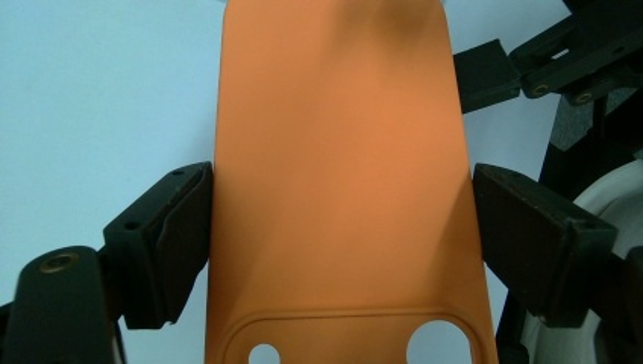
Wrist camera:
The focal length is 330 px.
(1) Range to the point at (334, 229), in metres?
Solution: 0.083
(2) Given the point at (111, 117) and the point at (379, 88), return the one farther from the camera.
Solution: point at (111, 117)
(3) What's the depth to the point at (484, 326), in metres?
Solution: 0.079
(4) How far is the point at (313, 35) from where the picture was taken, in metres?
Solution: 0.096
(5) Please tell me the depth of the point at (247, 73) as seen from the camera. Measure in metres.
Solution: 0.094
